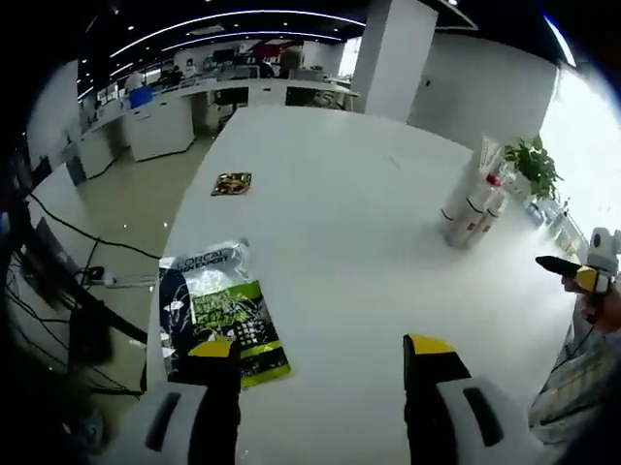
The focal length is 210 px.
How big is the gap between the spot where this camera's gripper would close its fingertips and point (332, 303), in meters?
0.077

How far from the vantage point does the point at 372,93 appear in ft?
6.388

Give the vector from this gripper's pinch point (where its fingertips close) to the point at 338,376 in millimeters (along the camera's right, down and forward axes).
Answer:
(19, 64, 27)

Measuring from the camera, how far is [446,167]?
1.841 ft

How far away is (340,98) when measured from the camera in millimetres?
3596

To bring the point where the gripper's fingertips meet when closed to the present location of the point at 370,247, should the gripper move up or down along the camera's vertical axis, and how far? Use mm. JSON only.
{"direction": "up", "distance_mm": 47}

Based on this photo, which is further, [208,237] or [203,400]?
[208,237]

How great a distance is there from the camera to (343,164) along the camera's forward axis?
0.406 metres

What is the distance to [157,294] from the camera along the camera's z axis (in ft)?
0.548

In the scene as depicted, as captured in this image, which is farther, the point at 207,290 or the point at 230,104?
the point at 230,104

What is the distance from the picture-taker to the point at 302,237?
252 millimetres

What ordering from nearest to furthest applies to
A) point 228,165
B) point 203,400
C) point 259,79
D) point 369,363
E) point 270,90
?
point 203,400 → point 369,363 → point 228,165 → point 270,90 → point 259,79

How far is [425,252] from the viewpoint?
26.8 centimetres

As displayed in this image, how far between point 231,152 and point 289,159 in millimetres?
134

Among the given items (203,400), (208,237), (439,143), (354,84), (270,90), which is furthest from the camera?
(354,84)

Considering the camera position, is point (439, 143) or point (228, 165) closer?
point (228, 165)

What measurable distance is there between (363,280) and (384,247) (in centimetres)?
6.4

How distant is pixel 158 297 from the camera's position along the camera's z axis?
0.542 ft

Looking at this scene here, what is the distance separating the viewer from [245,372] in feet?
0.457

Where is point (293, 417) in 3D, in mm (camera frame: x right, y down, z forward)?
(-21, 140, 122)

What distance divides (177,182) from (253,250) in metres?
1.799

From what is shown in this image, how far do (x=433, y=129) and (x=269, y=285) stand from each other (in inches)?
132.31

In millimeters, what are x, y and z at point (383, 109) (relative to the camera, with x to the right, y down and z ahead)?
(829, -1745, 2135)

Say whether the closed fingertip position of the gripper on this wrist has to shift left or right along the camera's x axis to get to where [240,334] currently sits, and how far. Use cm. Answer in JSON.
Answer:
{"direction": "left", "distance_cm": 6.8}

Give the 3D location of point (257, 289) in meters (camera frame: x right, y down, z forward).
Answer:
(-0.061, 0.044, 0.192)

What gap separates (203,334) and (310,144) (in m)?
0.452

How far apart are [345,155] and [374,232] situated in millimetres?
250
